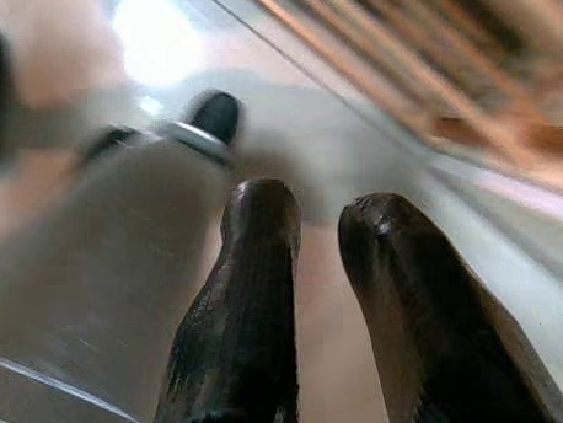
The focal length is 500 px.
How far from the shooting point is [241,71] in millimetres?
616

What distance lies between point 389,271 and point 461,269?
10mm

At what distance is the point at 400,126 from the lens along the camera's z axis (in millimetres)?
633

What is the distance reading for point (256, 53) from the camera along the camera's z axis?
1.999 ft

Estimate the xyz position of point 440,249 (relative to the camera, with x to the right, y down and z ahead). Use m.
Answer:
(0.024, 0.006, 0.075)

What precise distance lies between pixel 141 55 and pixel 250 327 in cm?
61.4

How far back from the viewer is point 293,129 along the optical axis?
0.636 meters

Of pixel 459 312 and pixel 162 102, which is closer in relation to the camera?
pixel 459 312

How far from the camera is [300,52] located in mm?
606

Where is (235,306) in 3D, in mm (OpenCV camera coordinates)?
(-6, 12, 64)

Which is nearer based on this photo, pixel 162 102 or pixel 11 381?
pixel 11 381

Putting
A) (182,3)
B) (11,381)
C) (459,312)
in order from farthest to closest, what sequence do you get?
(182,3)
(11,381)
(459,312)

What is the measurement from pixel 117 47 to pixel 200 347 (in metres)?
0.623

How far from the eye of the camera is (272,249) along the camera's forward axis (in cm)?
7.4

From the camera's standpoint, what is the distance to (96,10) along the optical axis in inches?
23.52

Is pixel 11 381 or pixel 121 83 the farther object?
pixel 121 83

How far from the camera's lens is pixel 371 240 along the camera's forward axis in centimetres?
8.5

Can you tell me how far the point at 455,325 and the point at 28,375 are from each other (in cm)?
9.3

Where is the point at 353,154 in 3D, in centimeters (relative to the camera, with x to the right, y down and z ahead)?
(9.4, -7.5, 64.7)

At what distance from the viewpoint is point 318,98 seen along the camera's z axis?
626 mm

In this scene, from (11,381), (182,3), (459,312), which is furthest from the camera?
(182,3)

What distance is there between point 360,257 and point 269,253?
25 millimetres
